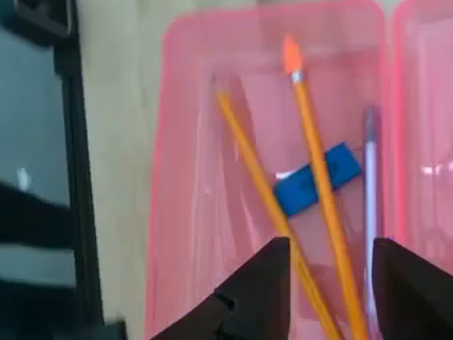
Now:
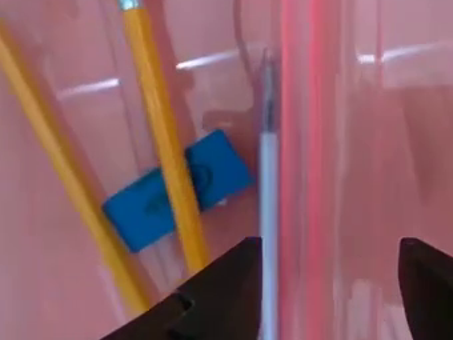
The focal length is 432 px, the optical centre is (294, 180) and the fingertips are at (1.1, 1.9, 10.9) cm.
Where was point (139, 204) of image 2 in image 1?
[295, 185]
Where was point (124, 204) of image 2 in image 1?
[285, 185]
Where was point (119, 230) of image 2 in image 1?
[280, 202]
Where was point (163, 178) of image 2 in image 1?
[311, 170]
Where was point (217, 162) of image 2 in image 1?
[341, 159]
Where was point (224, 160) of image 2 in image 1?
[345, 158]
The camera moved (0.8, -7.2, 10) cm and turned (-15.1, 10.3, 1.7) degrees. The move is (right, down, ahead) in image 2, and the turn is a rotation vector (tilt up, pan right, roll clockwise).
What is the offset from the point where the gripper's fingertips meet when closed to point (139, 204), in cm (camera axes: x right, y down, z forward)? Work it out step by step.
Match in image 1: (295, 185)
Lens distortion: small
Without the rotation = (295, 185) rotated by (15.1, -10.3, -1.7) degrees = (213, 69)
Shift in y = 69 − 204 = -135 px
Pixels from centre = 69 − 180 = -111 px
Depth = (focal length × move down − pixels from centre × move ahead) / shift = (432 × (-7.2) − (-111) × 10) / (-135) = (-3110.4 − (-1110)) / (-135) = -2000.4 / (-135) = 14.8 cm
Right of the camera = (x − centre x) × depth / focal length = (139 − 294) × 14.8 / 432 = -5.3 cm
Down from the camera = (y − centre y) × depth / focal length = (204 − 180) × 14.8 / 432 = 0.8 cm
Offset = (right, down, depth) − fingertips = (-5.3, 0.8, 14.8) − (1.1, 1.9, 10.9) = (-6.4, -1.1, 3.9) cm
Would closing now pinch that exact spot? no
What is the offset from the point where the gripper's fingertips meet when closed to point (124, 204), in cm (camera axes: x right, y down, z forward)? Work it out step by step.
Match in image 1: (285, 185)
Lens distortion: small
Without the rotation = (285, 185) rotated by (15.1, -10.3, -1.7) degrees = (202, 69)
Shift in y = 69 − 204 = -135 px
Pixels from centre = 69 − 180 = -111 px
Depth = (focal length × move down − pixels from centre × move ahead) / shift = (432 × (-7.2) − (-111) × 10) / (-135) = (-3110.4 − (-1110)) / (-135) = -2000.4 / (-135) = 14.8 cm
Right of the camera = (x − centre x) × depth / focal length = (124 − 294) × 14.8 / 432 = -5.8 cm
Down from the camera = (y − centre y) × depth / focal length = (204 − 180) × 14.8 / 432 = 0.8 cm
Offset = (right, down, depth) − fingertips = (-5.8, 0.8, 14.8) − (1.1, 1.9, 10.9) = (-6.9, -1.1, 3.9) cm
Would closing now pinch that exact spot? no
